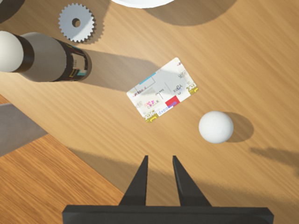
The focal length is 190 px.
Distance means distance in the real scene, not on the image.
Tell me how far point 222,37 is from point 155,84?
0.107m

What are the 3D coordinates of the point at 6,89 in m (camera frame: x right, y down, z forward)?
(-0.208, -0.033, 0.275)

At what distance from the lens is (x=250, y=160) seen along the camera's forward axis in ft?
0.897

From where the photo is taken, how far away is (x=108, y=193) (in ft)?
3.890

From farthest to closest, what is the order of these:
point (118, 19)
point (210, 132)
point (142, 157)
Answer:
point (142, 157)
point (118, 19)
point (210, 132)

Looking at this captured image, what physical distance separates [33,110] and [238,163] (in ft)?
1.022

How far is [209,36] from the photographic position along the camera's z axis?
248 mm

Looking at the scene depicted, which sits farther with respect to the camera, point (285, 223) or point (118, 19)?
point (285, 223)

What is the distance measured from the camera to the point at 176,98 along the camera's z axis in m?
0.263

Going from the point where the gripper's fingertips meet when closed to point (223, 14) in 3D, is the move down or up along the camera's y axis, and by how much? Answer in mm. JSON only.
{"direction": "up", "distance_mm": 165}

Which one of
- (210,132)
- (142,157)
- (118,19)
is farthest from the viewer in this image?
(142,157)

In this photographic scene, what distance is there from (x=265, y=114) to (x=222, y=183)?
0.382 feet

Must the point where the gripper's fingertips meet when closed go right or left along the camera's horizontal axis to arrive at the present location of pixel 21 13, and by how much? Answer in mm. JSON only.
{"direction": "left", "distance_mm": 183}

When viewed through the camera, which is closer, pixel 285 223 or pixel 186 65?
pixel 186 65

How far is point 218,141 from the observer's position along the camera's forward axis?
233 mm

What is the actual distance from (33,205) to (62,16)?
4.565ft

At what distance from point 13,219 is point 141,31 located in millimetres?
1583

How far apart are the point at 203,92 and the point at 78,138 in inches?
7.67

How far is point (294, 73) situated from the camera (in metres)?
0.250

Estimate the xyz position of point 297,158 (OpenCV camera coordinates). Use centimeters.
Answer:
(21.2, 6.6, 26.9)

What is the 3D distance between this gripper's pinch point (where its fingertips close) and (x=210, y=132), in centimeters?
9.7

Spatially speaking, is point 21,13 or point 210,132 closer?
point 210,132

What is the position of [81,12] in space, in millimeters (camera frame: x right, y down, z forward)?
(-87, -128, 241)

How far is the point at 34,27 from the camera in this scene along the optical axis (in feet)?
0.845

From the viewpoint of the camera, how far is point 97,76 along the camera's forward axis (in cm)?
26.4

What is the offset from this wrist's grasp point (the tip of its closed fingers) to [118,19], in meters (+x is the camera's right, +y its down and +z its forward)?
(-0.050, -0.163, 0.091)

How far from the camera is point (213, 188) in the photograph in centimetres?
28.4
